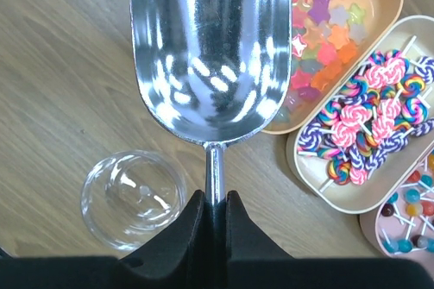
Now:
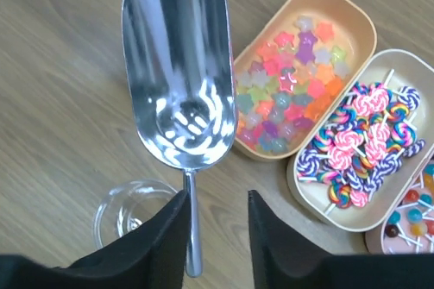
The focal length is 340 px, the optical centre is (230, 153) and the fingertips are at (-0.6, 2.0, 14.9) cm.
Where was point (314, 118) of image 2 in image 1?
[321, 88]
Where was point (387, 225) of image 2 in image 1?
[384, 205]
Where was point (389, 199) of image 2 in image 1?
[390, 180]
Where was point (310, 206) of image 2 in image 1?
[305, 183]
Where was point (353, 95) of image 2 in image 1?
[367, 64]
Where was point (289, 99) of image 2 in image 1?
[296, 64]
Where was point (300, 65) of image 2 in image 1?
[312, 25]
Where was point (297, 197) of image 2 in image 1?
[294, 171]
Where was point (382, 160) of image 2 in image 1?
[388, 138]
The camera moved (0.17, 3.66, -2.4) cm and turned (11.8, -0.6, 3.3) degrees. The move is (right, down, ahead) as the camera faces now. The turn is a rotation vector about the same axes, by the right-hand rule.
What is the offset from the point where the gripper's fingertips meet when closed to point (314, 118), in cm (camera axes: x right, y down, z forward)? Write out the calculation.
Match in image 1: (321, 88)
Lens distortion: small
With the camera's turn undone = (321, 88) rotated by (-11.8, 0.6, -3.3) degrees = (321, 154)
Shift in y = 154 - 118 = 36 px
Pixels from centre = 154 - 153 = 1 px
Depth = (focal length · move down - pixels from centre · move ahead) / shift = (340 · 3.66 - 1 · (-2.4)) / 36 = (1244.4 - (-2.4)) / 36 = 1246.8 / 36 = 34.6 cm
Right of the camera = (x - centre x) · depth / focal length = (314 - 230) · 34.6 / 340 = 8.5 cm
Down from the camera = (y - centre y) · depth / focal length = (118 - 153) · 34.6 / 340 = -3.6 cm
From the fingertips = (right, down, depth) - fingertips = (8.5, -3.6, 34.6) - (-0.6, 2.0, 14.9) = (9.1, -5.6, 19.7) cm
Between the fingers? no
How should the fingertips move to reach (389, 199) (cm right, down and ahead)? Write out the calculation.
Match in image 1: (390, 180)
Lens distortion: small
With the camera's turn undone = (390, 180) rotated by (-11.8, 0.6, -3.3) degrees = (404, 243)
Shift in y = 243 - 199 = 44 px
Pixels from centre = 243 - 153 = 90 px
Depth = (focal length · move down - pixels from centre · move ahead) / shift = (340 · 3.66 - 90 · (-2.4)) / 44 = (1244.4 - (-216)) / 44 = 1460.4 / 44 = 33.2 cm
Right of the camera = (x - centre x) · depth / focal length = (389 - 230) · 33.2 / 340 = 15.5 cm
Down from the camera = (y - centre y) · depth / focal length = (199 - 153) · 33.2 / 340 = 4.5 cm
From the fingertips = (right, down, depth) - fingertips = (15.5, 4.5, 33.2) - (-0.6, 2.0, 14.9) = (16.1, 2.5, 18.3) cm
Between the fingers? no
